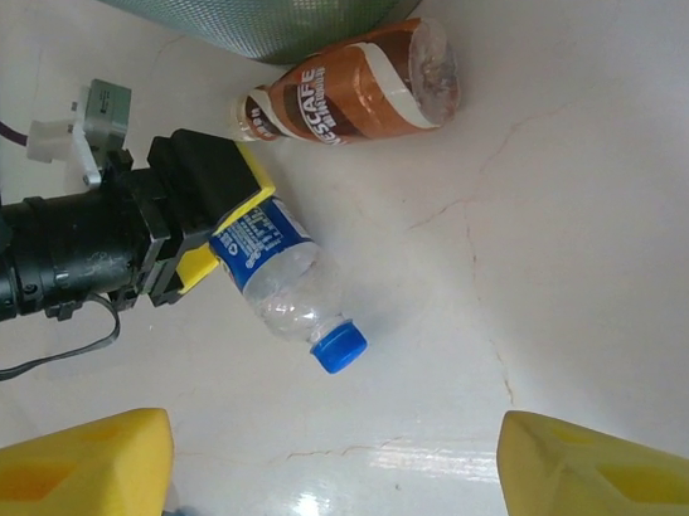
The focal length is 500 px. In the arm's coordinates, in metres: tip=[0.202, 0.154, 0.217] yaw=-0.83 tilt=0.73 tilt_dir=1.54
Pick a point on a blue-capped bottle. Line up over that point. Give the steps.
Blue-capped bottle: at (285, 276)
Where the gripper would land: (539, 325)
Gap right in the picture ≈ -0.139 m
Gap up in the picture ≈ 0.026 m
Picture right, in the arm's axes = (cos(yaw), sin(yaw)) = (cos(-0.83), sin(-0.83)) = (0.675, -0.738)
Picture up, in the arm's axes = (-sin(yaw), cos(yaw)) = (0.738, 0.675)
Move = gap right × picture right + gap up × picture up = -0.139 × (0.675, -0.738) + 0.026 × (0.738, 0.675) = (-0.075, 0.120) m
Target = tip + move = (0.202, 0.154) + (-0.075, 0.120) = (0.127, 0.274) m
Distance to move = √((-0.075)² + 0.120²) = 0.142 m
Already lined up (within 0.02 m)? 0.142 ≥ 0.02, so no
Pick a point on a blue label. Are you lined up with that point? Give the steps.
Blue label: at (268, 229)
Where the gripper would land: (539, 325)
Gap right in the picture ≈ -0.150 m
Gap up in the picture ≈ 0.054 m
Picture right, in the arm's axes = (cos(yaw), sin(yaw)) = (cos(-0.83), sin(-0.83)) = (0.675, -0.738)
Picture up, in the arm's axes = (-sin(yaw), cos(yaw)) = (0.738, 0.675)
Move = gap right × picture right + gap up × picture up = -0.150 × (0.675, -0.738) + 0.054 × (0.738, 0.675) = (-0.061, 0.147) m
Target = tip + move = (0.202, 0.154) + (-0.061, 0.147) = (0.141, 0.301) m
Distance to move = √((-0.061)² + 0.147²) = 0.159 m
Lined up (within 0.02 m)? 0.159 ≥ 0.02, so no
